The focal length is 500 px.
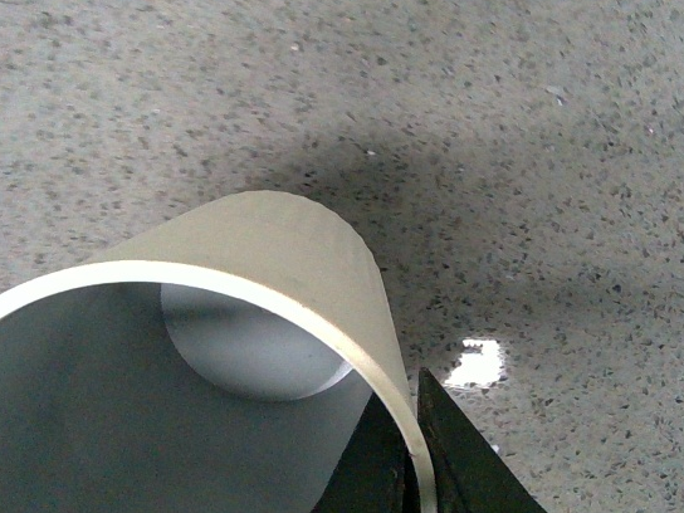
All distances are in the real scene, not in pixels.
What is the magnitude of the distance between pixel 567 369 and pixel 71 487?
0.154 m

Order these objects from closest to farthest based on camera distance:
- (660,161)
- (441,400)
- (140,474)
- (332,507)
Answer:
1. (332,507)
2. (441,400)
3. (140,474)
4. (660,161)

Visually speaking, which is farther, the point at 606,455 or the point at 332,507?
the point at 606,455

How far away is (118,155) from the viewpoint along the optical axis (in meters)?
0.185

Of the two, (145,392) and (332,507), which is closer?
(332,507)

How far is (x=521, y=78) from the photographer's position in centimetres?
17.0

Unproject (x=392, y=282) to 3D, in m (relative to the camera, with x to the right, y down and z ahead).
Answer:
(0.018, 0.009, 0.178)

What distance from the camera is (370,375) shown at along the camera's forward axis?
0.068 metres

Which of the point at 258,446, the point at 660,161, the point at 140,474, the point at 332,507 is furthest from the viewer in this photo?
the point at 660,161

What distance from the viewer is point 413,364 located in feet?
0.588

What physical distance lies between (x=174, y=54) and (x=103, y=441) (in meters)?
0.133

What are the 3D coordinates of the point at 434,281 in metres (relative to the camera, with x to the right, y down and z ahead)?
(0.033, 0.009, 0.177)

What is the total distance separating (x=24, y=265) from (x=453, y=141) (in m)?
0.166

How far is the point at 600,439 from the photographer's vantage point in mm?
174

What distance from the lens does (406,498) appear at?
0.077 metres

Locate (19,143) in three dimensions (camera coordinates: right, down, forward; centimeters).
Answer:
(-12.1, -4.2, 18.9)

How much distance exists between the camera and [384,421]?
0.261 feet

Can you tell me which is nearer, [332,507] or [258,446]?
[332,507]

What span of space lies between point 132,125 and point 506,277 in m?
0.145

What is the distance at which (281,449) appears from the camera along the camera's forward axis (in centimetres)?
14.6

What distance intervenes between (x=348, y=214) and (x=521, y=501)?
12.5cm

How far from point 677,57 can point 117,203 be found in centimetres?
20.1

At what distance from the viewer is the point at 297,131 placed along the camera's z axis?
179mm
